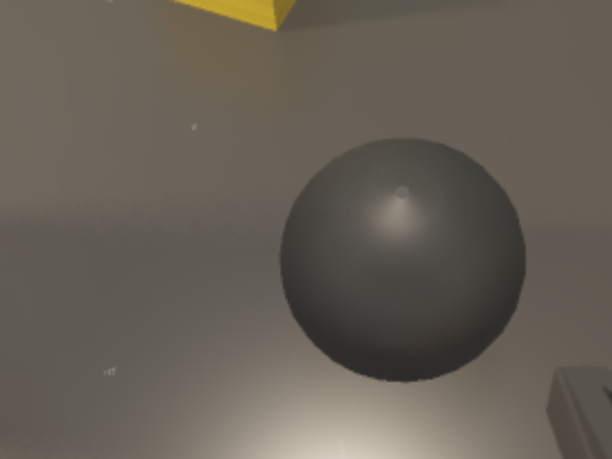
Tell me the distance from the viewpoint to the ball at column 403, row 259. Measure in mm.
~240mm

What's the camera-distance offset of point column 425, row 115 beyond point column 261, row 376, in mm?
~46mm

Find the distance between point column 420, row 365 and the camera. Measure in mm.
~253mm

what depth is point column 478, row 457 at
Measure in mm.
~277mm

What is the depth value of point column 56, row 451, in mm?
~287mm

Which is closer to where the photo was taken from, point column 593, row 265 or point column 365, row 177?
Point column 365, row 177

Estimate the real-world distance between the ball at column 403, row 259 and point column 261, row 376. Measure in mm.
~75mm

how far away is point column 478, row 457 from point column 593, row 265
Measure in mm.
~72mm

